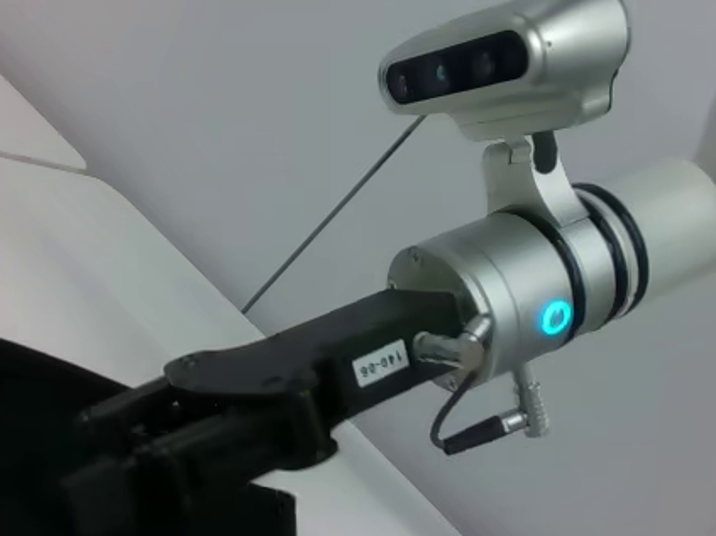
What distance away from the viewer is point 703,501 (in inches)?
31.69

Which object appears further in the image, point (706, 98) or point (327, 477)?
point (706, 98)

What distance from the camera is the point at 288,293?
856 millimetres

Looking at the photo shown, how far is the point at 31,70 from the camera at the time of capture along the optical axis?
0.89 meters

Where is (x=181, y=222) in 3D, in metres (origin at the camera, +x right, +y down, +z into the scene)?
(-0.149, -0.039, 0.869)

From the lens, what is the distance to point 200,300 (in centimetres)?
77.6

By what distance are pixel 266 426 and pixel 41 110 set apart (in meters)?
0.63

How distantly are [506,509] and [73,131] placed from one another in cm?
48.1

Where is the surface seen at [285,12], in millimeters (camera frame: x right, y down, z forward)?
(-60, -209, 845)

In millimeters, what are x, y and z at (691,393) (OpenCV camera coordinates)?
(255, 96, 804)

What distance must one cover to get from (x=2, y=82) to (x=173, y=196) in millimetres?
165

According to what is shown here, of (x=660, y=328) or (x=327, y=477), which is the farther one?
(x=660, y=328)

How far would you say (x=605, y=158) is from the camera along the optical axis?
808 millimetres

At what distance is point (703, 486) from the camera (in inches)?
31.67

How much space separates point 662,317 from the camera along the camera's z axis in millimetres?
806

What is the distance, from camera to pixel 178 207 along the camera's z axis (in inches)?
34.21

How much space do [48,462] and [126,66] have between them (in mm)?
554

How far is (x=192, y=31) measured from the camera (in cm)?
85.9

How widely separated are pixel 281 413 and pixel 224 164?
548 mm

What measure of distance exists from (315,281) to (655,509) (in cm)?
32.1

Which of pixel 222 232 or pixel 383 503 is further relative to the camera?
pixel 222 232
